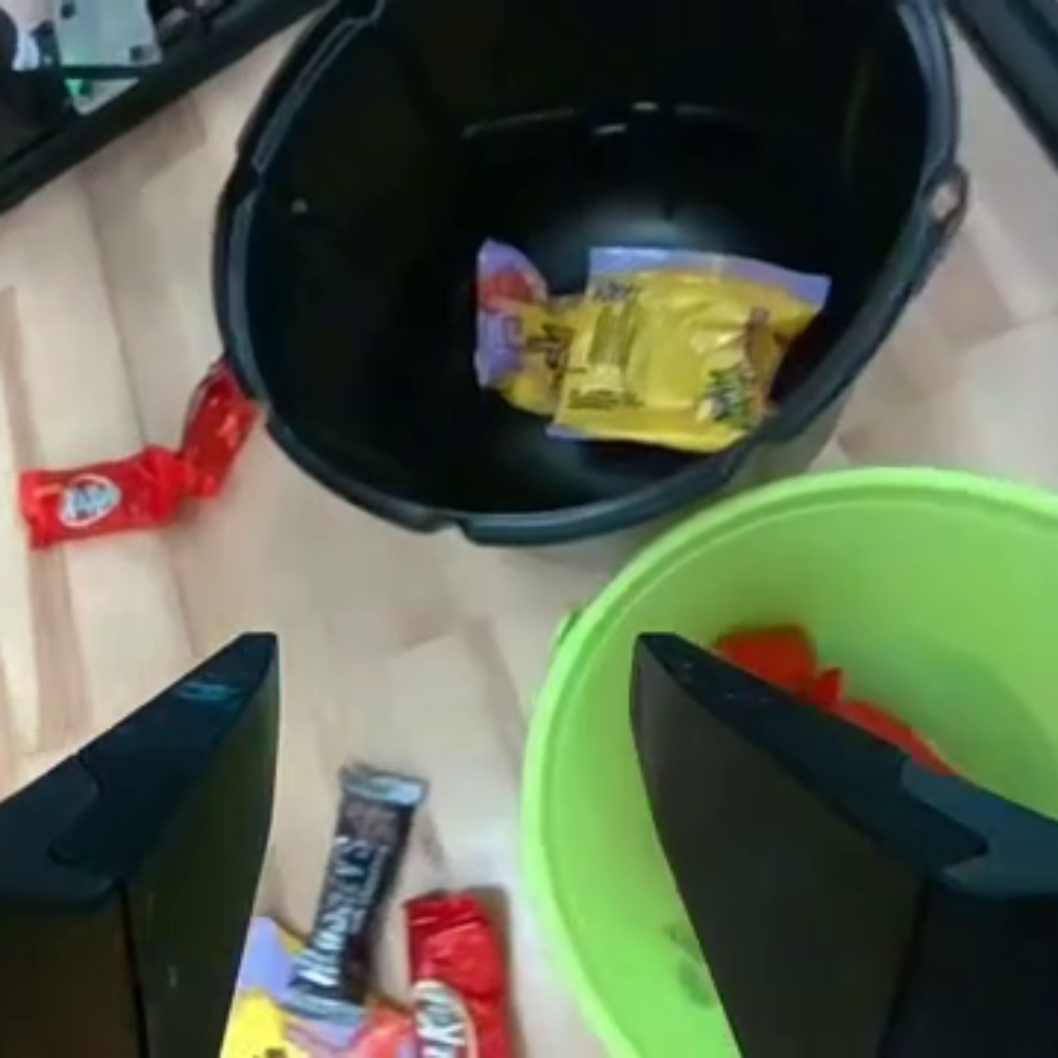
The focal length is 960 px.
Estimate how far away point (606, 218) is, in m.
0.338
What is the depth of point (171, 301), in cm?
44.2
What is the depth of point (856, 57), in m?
0.232
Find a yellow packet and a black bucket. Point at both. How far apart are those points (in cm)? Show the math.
Yellow packet: at (671, 365), depth ≈ 30.9 cm
Black bucket: at (559, 127), depth ≈ 32.2 cm
Gap in the image plane ≈ 8.9 cm
Depth gap = 32.2 − 30.9 = 1.3 cm
Distance = √(gap in the image plane² + depth gap²) = √(8.9² + 1.3²) = 9.0 cm
